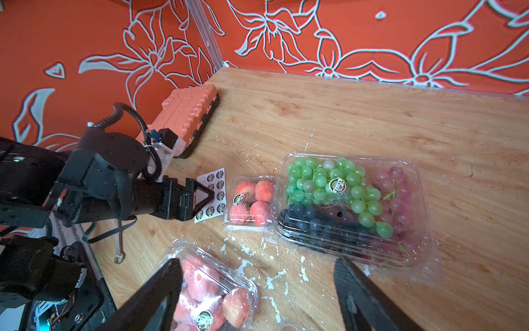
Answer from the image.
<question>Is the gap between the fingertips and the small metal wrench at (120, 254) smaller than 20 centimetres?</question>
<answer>No</answer>
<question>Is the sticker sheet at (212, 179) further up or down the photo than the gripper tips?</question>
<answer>Up</answer>
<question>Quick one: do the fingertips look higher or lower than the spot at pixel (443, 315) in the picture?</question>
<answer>Higher</answer>
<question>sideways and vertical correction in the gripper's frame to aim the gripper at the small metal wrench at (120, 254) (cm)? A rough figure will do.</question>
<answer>30 to the left, 26 down</answer>
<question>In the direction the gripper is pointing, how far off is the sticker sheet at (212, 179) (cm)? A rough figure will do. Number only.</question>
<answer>33</answer>
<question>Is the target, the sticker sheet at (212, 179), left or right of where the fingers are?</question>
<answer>left</answer>
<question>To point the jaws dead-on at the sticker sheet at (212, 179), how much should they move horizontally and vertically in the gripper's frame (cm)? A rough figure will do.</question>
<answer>12 to the left, 15 down</answer>
